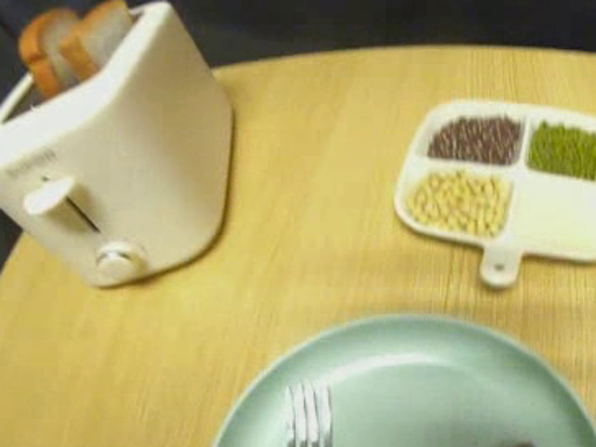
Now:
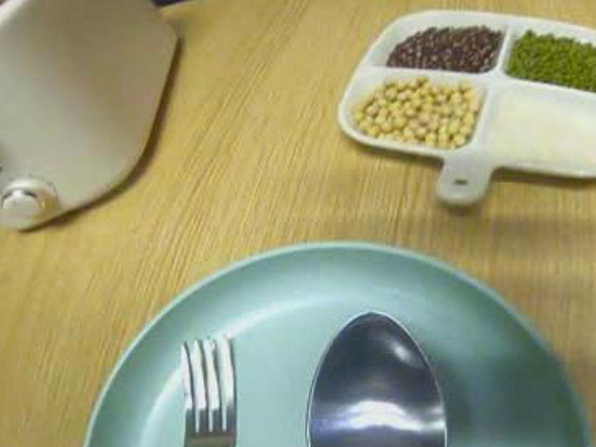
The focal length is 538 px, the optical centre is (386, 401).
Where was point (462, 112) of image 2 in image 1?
[494, 203]
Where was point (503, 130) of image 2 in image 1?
[527, 219]
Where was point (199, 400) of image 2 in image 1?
[300, 433]
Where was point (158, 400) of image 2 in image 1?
[263, 442]
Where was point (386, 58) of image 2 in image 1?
[428, 148]
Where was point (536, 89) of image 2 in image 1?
[551, 181]
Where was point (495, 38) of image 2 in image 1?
[516, 129]
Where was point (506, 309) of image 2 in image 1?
[539, 369]
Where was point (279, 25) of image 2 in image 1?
[325, 106]
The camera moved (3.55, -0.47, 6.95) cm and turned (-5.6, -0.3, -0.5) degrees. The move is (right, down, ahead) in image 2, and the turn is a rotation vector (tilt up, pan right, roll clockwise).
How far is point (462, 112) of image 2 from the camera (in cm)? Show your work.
Match in image 1: (494, 203)
Lens distortion: too large to triangulate
Depth ≈ 25.3 cm
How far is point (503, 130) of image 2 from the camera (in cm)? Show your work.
Match in image 1: (527, 219)
Lens distortion: too large to triangulate
Depth ≈ 25.0 cm
